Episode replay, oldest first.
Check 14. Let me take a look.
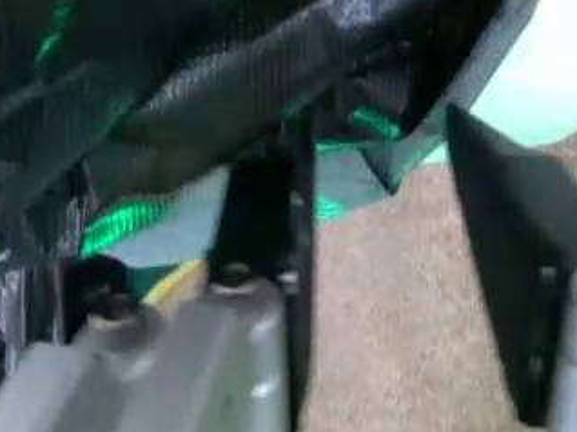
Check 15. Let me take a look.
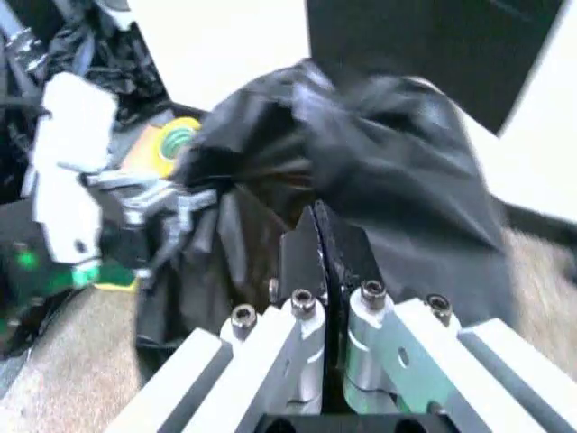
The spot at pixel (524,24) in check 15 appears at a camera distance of 31 centimetres.
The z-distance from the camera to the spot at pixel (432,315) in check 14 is 44 centimetres.
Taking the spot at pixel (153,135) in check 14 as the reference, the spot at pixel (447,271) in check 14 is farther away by 32 centimetres.
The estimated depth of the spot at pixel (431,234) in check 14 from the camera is 45 centimetres.
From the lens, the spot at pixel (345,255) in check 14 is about 51 centimetres away.
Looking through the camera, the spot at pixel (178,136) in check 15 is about 71 centimetres away.
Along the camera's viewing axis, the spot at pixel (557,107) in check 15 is 41 centimetres out.
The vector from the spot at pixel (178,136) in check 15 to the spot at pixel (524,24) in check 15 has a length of 66 centimetres.
